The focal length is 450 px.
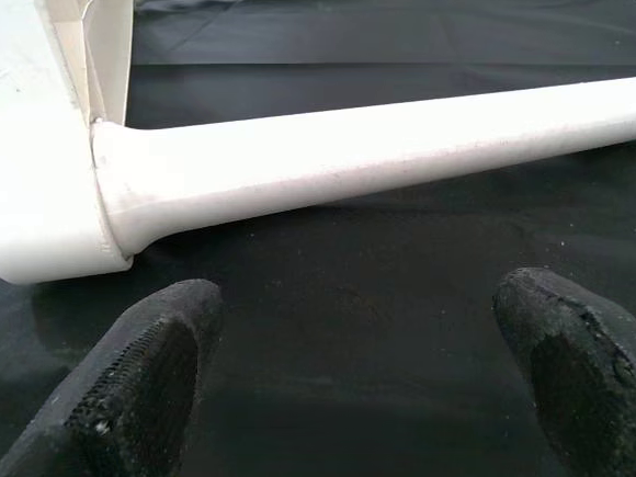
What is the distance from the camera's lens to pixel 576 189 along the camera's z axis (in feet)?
0.733

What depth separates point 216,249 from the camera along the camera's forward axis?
0.631ft

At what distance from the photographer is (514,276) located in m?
0.096

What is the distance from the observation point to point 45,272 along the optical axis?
157mm

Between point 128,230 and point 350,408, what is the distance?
0.099 m

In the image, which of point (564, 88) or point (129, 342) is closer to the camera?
point (129, 342)

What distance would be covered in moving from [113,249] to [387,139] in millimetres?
109

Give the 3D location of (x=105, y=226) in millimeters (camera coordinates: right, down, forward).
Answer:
(-71, -4, 150)

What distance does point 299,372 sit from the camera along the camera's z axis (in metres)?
0.160

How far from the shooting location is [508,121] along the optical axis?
188mm

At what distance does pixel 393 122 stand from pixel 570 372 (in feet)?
0.409

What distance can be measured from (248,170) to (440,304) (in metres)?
0.092

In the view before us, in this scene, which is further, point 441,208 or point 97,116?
point 441,208

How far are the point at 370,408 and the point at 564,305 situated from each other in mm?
91

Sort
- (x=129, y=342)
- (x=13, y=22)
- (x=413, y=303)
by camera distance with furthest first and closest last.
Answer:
1. (x=413, y=303)
2. (x=13, y=22)
3. (x=129, y=342)

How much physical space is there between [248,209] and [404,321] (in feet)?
0.243

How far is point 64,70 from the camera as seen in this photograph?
137mm

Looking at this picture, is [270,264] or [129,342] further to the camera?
[270,264]

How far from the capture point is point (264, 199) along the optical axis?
0.169m

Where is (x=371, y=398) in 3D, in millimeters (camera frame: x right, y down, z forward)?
(18, 55, 153)

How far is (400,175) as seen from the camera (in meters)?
0.181

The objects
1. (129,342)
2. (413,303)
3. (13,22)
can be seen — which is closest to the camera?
(129,342)

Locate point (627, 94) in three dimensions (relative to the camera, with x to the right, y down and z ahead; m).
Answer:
(0.147, -0.068, 0.208)
